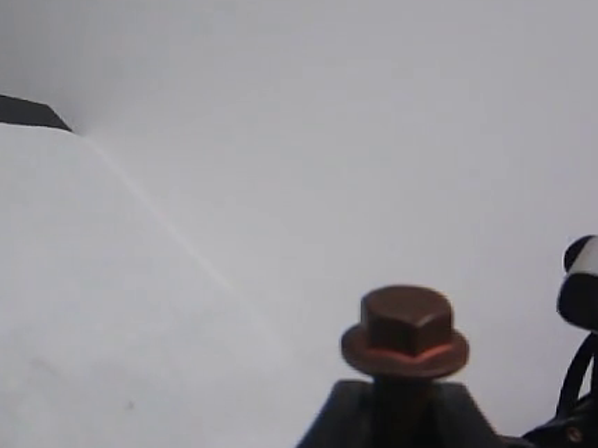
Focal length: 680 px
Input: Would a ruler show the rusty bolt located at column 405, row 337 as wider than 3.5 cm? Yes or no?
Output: No.
